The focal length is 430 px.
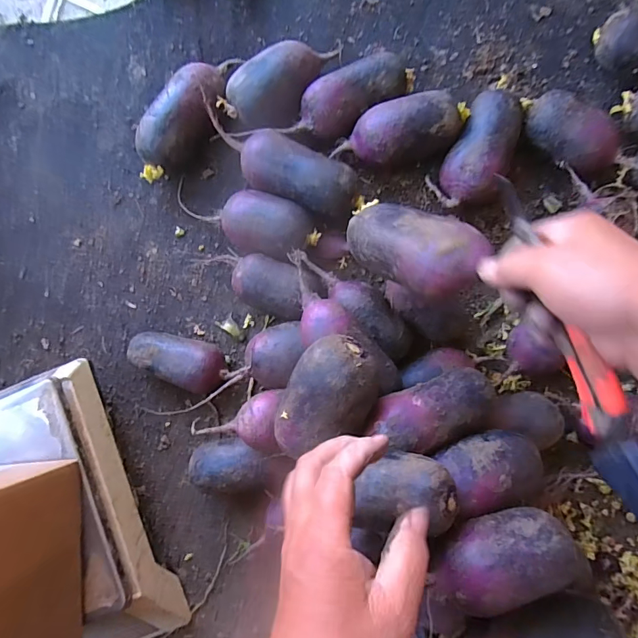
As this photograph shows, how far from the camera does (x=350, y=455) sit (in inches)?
10.03

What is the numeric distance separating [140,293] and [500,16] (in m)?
0.568

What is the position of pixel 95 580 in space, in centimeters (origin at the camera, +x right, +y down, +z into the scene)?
(-21.1, 24.6, 40.2)

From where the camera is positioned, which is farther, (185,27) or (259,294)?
(185,27)

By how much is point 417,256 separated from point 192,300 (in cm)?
30.8

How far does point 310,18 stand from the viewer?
1.807ft

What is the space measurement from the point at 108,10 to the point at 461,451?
2.294ft

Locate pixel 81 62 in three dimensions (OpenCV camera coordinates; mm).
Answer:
(-314, -341, 566)

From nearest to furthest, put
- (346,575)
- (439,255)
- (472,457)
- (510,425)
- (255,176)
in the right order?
(346,575) → (439,255) → (472,457) → (510,425) → (255,176)

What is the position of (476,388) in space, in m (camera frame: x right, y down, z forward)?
(0.142, 0.063, 0.385)

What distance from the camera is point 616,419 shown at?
0.909ft

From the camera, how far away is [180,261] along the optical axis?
1.751ft

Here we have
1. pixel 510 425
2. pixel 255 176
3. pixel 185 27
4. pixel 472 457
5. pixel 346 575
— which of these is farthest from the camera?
pixel 185 27

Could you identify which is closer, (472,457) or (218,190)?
(472,457)

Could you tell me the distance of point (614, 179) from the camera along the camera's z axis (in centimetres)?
47.9

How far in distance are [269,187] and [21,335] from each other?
369mm

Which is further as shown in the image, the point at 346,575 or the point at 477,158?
the point at 477,158

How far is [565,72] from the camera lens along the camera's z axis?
516 mm

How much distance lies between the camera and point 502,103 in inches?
18.10

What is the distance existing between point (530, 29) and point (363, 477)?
56.6 centimetres

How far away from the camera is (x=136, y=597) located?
0.415 m

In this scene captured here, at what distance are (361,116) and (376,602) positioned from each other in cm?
46.3

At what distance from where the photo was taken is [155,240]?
540 mm
